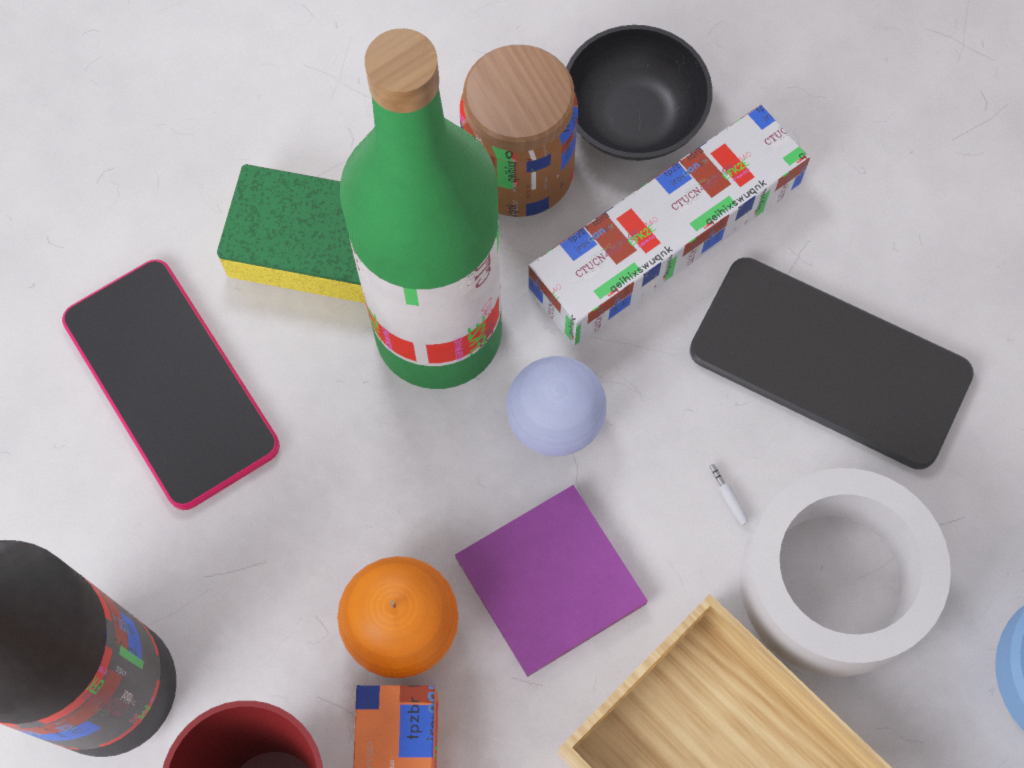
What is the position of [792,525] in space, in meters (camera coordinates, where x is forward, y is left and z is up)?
(0.854, -0.158, -0.080)

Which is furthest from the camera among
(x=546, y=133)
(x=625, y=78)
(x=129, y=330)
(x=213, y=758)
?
(x=625, y=78)

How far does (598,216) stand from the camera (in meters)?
0.930

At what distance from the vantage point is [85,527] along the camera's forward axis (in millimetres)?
866

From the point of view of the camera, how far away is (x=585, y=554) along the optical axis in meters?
0.849

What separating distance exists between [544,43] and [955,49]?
10.30 inches

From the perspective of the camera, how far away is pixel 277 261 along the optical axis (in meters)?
0.883

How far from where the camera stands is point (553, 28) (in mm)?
974

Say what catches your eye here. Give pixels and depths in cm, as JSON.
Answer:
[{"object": "bottle", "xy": [423, 223], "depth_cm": 70.1}, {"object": "box", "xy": [667, 224], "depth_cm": 88.4}]

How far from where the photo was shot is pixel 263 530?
2.839 feet

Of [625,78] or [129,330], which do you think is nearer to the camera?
[129,330]

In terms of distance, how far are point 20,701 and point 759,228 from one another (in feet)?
1.675

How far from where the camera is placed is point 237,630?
0.846 metres

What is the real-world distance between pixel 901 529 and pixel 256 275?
1.307 feet

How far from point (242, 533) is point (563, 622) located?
0.622 feet

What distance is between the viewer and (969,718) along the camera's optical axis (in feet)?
2.717

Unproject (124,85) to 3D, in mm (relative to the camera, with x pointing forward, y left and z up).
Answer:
(962, 245, 189)

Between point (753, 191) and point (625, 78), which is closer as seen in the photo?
point (753, 191)
